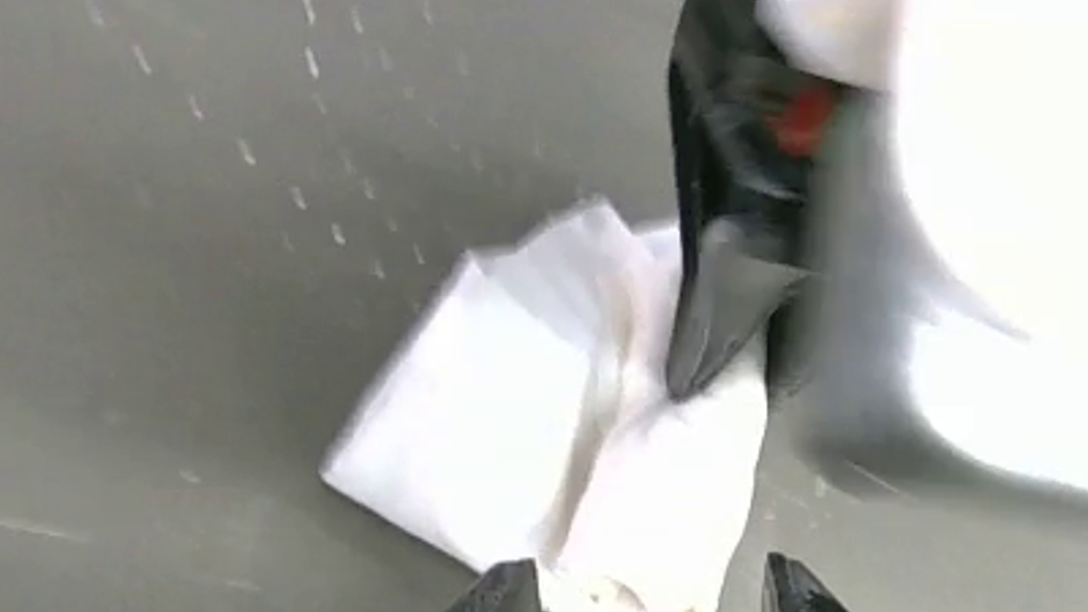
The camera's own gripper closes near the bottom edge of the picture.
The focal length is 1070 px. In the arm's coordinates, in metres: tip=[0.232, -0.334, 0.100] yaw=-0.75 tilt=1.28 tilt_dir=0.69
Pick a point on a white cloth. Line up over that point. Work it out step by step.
White cloth: pixel (520, 433)
Spot straight below the gripper: (646, 587)
Offset right in the picture ≈ 0.000 m
Offset up in the picture ≈ 0.051 m
Picture right, in the arm's axes = (cos(yaw), sin(yaw)) = (cos(-0.75), sin(-0.75)) = (0.732, -0.682)
Picture up, in the arm's axes = (-sin(yaw), cos(yaw)) = (0.682, 0.732)
Move = offset right × picture right + offset up × picture up = 0.000 × (0.732, -0.682) + 0.051 × (0.682, 0.732) = (0.035, 0.037) m
New position = tip + move = (0.232, -0.334) + (0.035, 0.037) = (0.267, -0.297) m
Length of the move = √(0.035² + 0.037²) = 0.051 m
Lined up before the move (within 0.02 m)? 0.051 ≥ 0.02, so no
